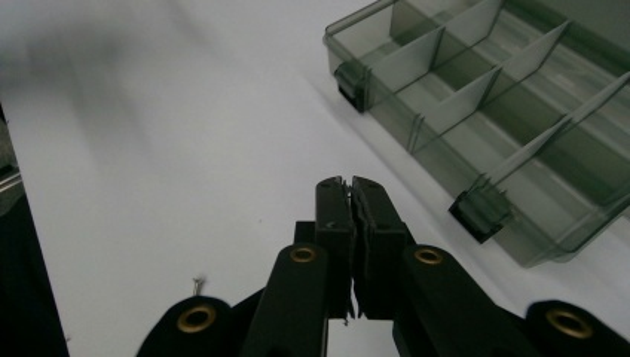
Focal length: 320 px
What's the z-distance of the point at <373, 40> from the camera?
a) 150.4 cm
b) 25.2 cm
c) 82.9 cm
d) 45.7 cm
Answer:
b
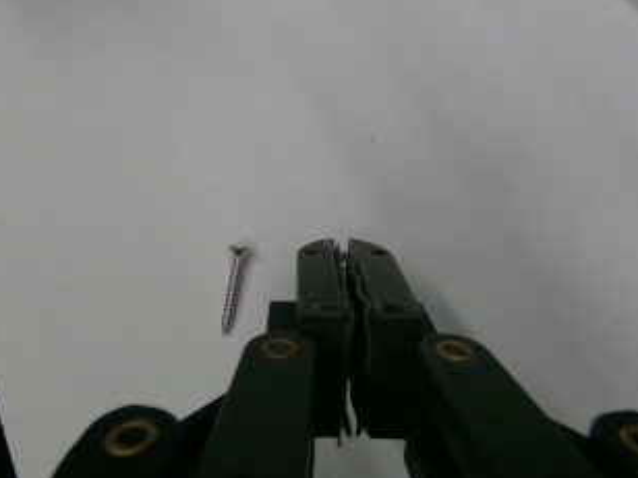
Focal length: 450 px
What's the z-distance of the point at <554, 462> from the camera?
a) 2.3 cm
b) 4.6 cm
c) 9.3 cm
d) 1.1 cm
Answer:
b
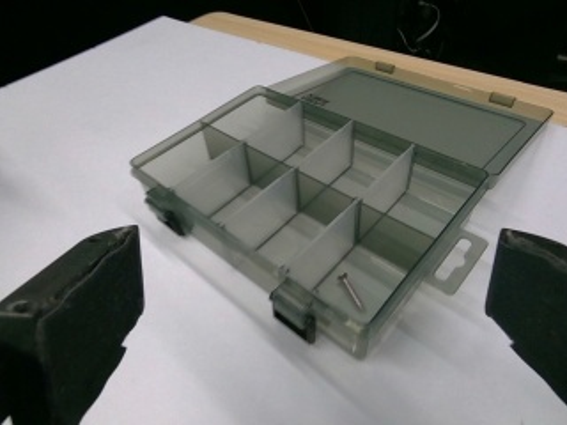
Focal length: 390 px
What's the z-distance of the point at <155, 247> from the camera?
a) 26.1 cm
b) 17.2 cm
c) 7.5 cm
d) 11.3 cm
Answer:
a
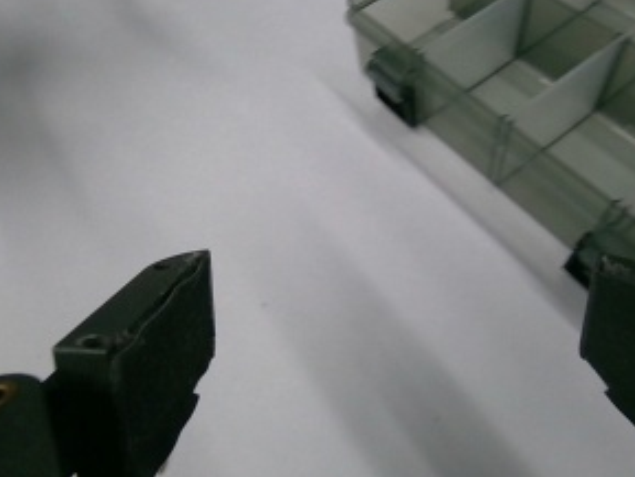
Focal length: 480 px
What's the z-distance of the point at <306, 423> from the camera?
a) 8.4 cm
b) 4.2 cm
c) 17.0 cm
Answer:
c
